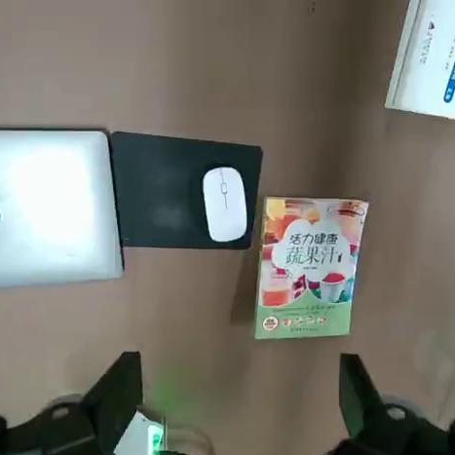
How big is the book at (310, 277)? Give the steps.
Real span ≈ 24.0 cm
Edge pixels: (306, 336), (316, 199)
Span in pixels = √((316 − 306)² + (336 − 199)²) = 137 px
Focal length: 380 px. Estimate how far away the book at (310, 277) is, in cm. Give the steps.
Depth = focal length × real span / span in pixels = 380 × 24.0 / 137 = 66.6 cm
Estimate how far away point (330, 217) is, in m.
0.612
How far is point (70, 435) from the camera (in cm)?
8.8
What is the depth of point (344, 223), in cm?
62.2
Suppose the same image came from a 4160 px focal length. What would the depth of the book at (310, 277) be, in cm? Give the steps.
Depth = focal length × real span / span in pixels = 4160 × 24.0 / 137 = 728.8 cm
